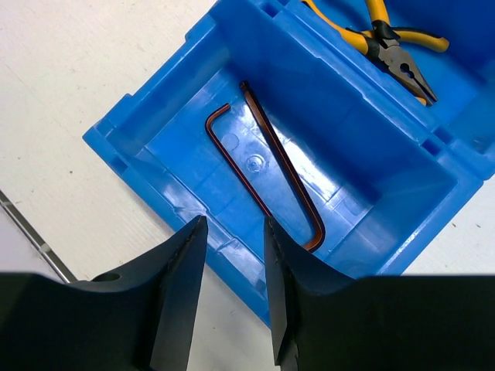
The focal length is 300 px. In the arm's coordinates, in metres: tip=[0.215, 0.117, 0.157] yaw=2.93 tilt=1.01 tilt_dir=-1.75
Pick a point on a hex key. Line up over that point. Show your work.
Hex key: at (272, 139)
Where the gripper would land: (249, 226)
Gap right in the picture: about 0.022 m
Gap up in the picture: about 0.083 m
Picture right, in the arm's axes = (cos(yaw), sin(yaw)) = (cos(2.93), sin(2.93)) = (-0.978, 0.210)
Picture up, in the arm's axes = (-sin(yaw), cos(yaw)) = (-0.210, -0.978)
Move = gap right * picture right + gap up * picture up = 0.022 * (-0.978, 0.210) + 0.083 * (-0.210, -0.978) = (-0.039, -0.077) m
Target = tip + move = (0.215, 0.117) + (-0.039, -0.077) = (0.176, 0.040) m
Length of the move = sqrt((-0.039)^2 + (-0.077)^2) = 0.086 m
Lined up before moving (within 0.02 m)? 0.086 >= 0.02, so no
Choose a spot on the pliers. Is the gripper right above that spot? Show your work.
Pliers: at (377, 44)
Where the gripper would land: (249, 226)
Gap right in the picture: about 0.117 m
Gap up in the picture: about 0.166 m
Picture right, in the arm's axes = (cos(yaw), sin(yaw)) = (cos(2.93), sin(2.93)) = (-0.978, 0.210)
Picture up, in the arm's axes = (-sin(yaw), cos(yaw)) = (-0.210, -0.978)
Move = gap right * picture right + gap up * picture up = 0.117 * (-0.978, 0.210) + 0.166 * (-0.210, -0.978) = (-0.149, -0.138) m
Target = tip + move = (0.215, 0.117) + (-0.149, -0.138) = (0.066, -0.021) m
Length of the move = sqrt((-0.149)^2 + (-0.138)^2) = 0.203 m
Lined up (within 0.02 m)? 0.203 >= 0.02, so no
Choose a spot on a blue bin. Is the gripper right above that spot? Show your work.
Blue bin: at (389, 165)
Where the gripper would land: (249, 226)
Gap right in the picture: about 0.108 m
Gap up in the picture: about 0.046 m
Picture right, in the arm's axes = (cos(yaw), sin(yaw)) = (cos(2.93), sin(2.93)) = (-0.978, 0.210)
Picture up, in the arm's axes = (-sin(yaw), cos(yaw)) = (-0.210, -0.978)
Move = gap right * picture right + gap up * picture up = 0.108 * (-0.978, 0.210) + 0.046 * (-0.210, -0.978) = (-0.115, -0.022) m
Target = tip + move = (0.215, 0.117) + (-0.115, -0.022) = (0.100, 0.095) m
Length of the move = sqrt((-0.115)^2 + (-0.022)^2) = 0.117 m
Lined up (within 0.02 m)? 0.117 >= 0.02, so no
